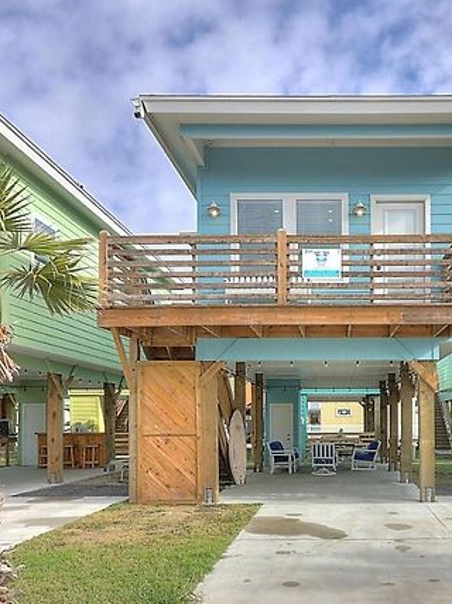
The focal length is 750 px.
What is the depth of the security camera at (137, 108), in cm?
1275.8
